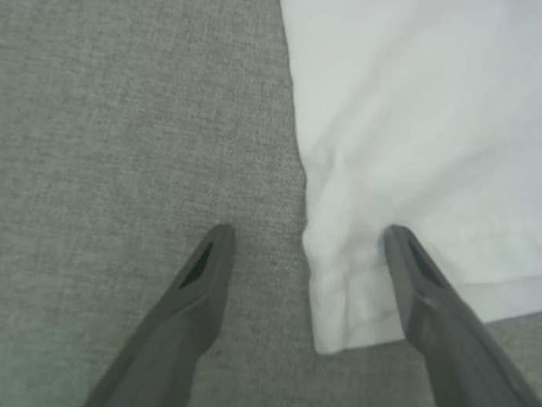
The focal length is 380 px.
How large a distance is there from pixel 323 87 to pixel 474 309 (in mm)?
77

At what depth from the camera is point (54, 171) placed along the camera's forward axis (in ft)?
0.336

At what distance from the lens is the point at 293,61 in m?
0.118

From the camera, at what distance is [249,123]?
0.362 feet

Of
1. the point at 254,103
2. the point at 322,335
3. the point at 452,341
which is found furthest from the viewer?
the point at 254,103

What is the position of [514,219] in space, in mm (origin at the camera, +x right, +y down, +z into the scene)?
(70, 4, 104)

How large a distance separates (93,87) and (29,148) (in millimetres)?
24

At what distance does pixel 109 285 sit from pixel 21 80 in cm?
6.5

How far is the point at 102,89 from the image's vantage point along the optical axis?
11.1 cm

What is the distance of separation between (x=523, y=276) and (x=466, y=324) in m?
0.044

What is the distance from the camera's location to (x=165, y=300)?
8.1 cm

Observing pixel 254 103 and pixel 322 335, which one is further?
pixel 254 103

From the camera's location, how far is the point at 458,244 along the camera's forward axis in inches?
4.03

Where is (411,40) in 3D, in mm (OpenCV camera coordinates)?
(44, -51, 118)

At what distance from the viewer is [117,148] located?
0.105 metres

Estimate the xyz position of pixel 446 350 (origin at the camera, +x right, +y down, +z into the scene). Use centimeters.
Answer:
(3.5, 2.9, 7.1)

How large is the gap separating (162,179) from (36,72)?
49 millimetres

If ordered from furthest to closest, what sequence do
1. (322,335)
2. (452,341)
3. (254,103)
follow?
(254,103) → (322,335) → (452,341)

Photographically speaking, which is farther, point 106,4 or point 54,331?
point 106,4

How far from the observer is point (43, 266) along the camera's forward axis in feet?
0.310

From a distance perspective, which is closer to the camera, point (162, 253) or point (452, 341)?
point (452, 341)

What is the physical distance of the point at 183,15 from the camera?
123mm

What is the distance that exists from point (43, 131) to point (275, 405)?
0.094m
